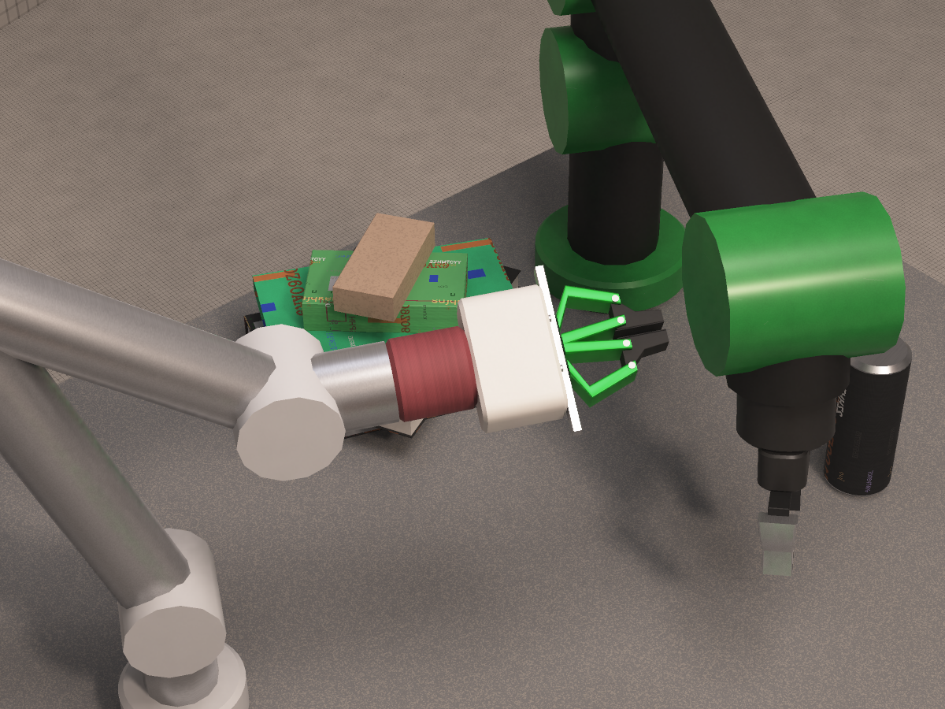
Prompt: Which is farther from the spot the photo was taken from, the box near (x=383, y=267) or point (x=59, y=74)?
Response: point (x=59, y=74)

Prompt: Which is farther from the spot the photo was taken from, point (x=407, y=203) or point (x=873, y=635)?
Response: point (x=407, y=203)

Prompt: Which is farther from the spot the photo was taken from, the can near (x=869, y=422) or point (x=138, y=302)?
Response: point (x=138, y=302)

Prompt: Point (x=50, y=648): more than 2 m from the lens or not?
Response: no

